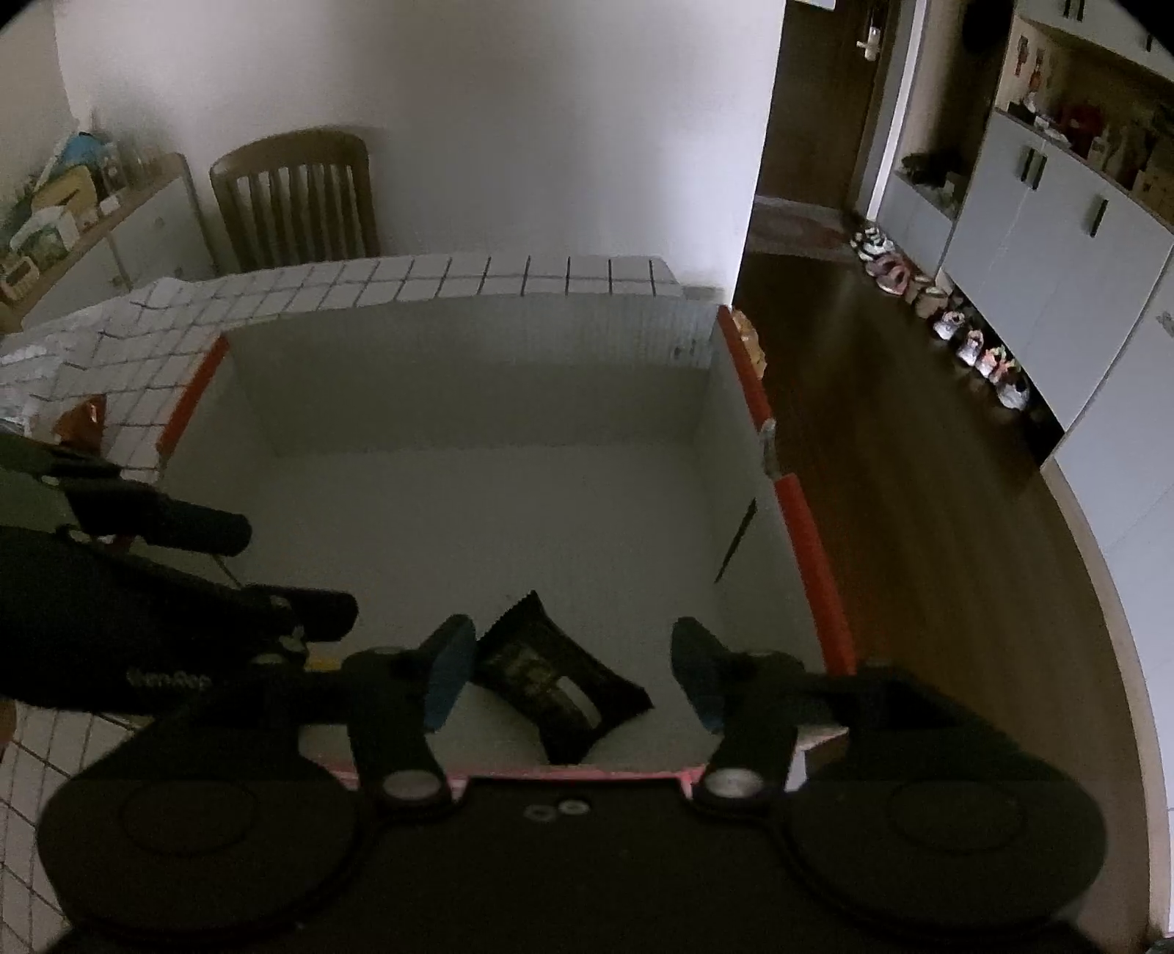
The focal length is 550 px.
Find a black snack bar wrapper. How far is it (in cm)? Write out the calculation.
Position in the image: (527, 660)
Edge pixels: (497, 621), (605, 735)
Apparent span = √((605 − 497)² + (735 − 621)²) = 157 px
Physical span ≈ 7.0 cm
Distance from the camera = focal length × physical span / apparent span = 550 × 7.0 / 157 = 24.5 cm
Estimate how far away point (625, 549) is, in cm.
29.4
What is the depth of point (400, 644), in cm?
25.6
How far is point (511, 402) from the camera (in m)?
0.31
